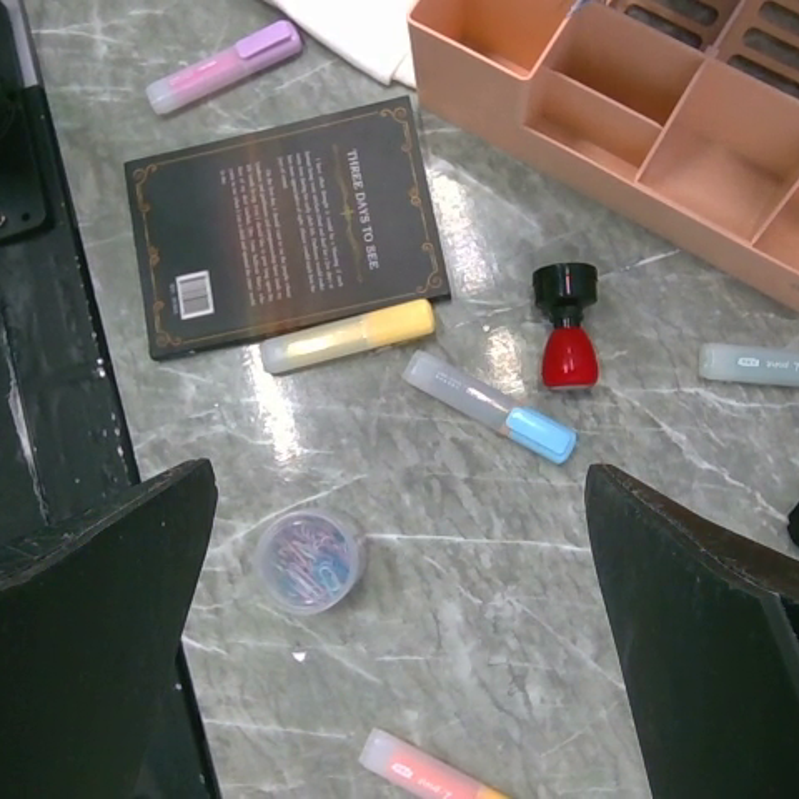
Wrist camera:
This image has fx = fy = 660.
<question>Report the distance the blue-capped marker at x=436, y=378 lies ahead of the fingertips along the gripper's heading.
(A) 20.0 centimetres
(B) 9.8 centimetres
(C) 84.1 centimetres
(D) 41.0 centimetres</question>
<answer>A</answer>
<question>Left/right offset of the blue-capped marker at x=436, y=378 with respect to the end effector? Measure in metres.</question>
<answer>Right 0.015 metres.</answer>
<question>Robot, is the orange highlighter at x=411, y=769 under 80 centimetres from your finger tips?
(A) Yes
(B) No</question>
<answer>A</answer>
